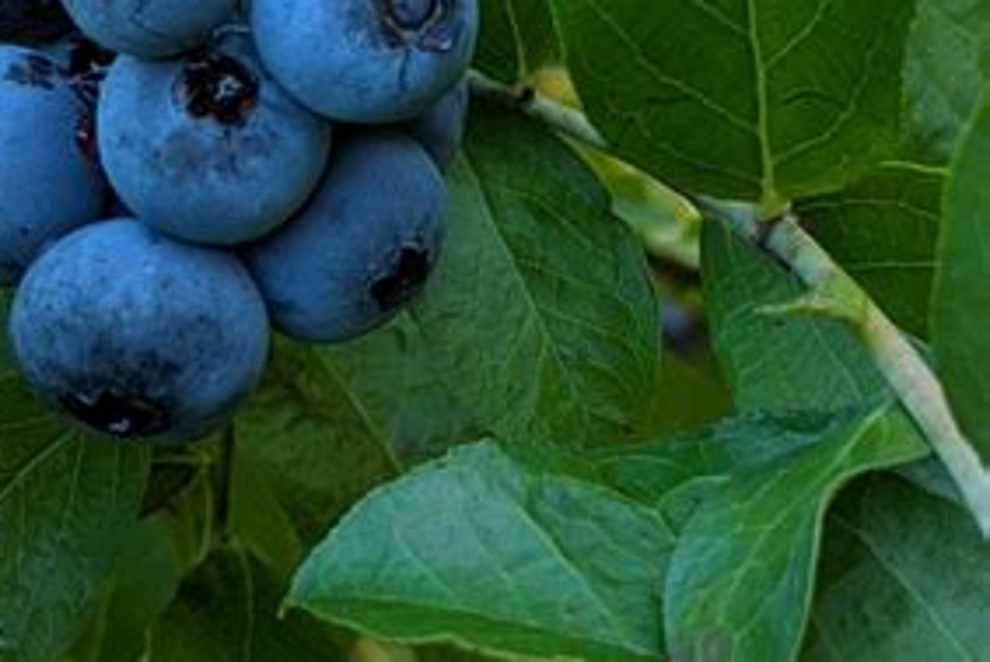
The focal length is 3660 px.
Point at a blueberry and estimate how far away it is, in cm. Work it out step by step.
Location: (138, 331)
Edge pixels: (15, 302), (264, 362)
Size in the image = sqrt((264 - 15)^2 + (362 - 302)^2) = 256 px
Physical size ≈ 1.6 cm
Distance = focal length * physical size / size in the image = 3660 * 1.6 / 256 = 22.9 cm
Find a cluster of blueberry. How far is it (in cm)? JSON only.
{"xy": [194, 40], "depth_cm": 22.7}
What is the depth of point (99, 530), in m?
0.279
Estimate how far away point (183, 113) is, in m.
0.225
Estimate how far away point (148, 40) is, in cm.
22.5
